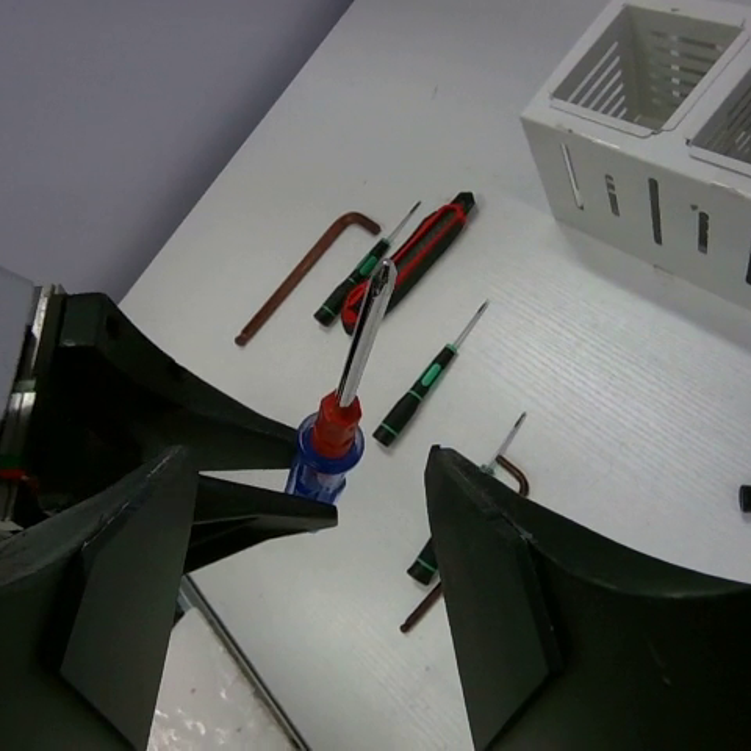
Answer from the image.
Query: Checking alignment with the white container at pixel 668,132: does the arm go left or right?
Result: right
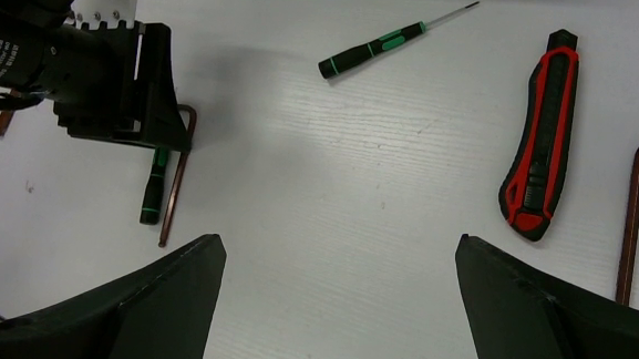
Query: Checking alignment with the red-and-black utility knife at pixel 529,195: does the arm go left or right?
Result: right
